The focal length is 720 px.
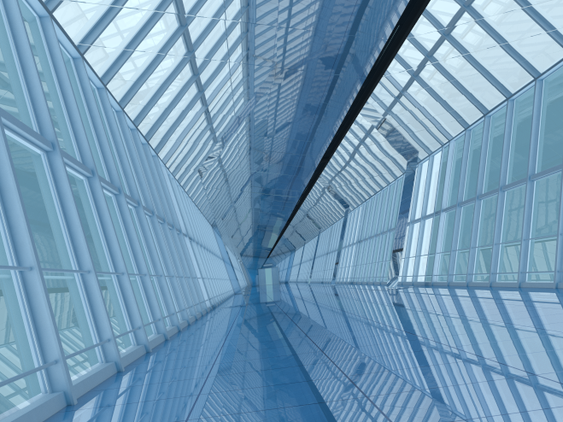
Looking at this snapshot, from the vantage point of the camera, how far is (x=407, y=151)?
929 inches

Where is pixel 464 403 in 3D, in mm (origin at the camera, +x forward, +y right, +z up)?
(3967, 928, -935)

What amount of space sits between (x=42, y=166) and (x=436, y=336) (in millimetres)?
18364

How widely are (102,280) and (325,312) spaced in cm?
639

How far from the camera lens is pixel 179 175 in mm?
24436

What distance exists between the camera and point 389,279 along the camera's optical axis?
1020 inches

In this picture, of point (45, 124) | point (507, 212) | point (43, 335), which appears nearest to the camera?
point (43, 335)

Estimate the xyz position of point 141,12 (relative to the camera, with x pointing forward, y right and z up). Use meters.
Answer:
(9.48, -1.89, 2.61)

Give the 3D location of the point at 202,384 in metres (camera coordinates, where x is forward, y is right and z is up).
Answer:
(5.95, -0.57, -1.23)

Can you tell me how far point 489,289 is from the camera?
656 inches

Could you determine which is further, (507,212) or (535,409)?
(507,212)

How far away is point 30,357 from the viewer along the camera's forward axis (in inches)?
836

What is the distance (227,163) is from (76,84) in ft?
23.7

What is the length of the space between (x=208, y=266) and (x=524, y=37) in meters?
14.9

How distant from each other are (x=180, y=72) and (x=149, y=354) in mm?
4966

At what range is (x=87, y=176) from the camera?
9.76m

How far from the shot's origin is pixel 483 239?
115 ft

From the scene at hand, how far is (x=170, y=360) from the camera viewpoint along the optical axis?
27.2 ft

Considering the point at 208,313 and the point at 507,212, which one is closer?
the point at 208,313

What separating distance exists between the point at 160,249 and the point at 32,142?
8570 millimetres

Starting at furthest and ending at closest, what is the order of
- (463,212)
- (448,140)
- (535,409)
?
(463,212), (448,140), (535,409)

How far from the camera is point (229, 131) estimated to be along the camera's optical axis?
56.1ft

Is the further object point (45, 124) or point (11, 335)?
point (11, 335)
